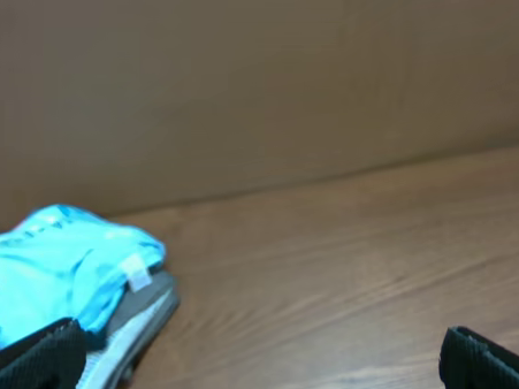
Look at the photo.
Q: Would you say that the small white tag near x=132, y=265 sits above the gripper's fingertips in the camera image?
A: Yes
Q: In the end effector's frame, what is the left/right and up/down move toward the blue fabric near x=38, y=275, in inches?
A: 10 inches to the left and 7 inches down
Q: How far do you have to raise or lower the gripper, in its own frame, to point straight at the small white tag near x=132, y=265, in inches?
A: 8 inches down
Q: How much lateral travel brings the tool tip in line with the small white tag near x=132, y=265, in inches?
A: 7 inches to the left
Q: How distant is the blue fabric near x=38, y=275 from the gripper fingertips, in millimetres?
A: Approximately 421 millimetres
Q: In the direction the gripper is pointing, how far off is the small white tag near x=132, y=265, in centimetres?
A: Approximately 34 centimetres
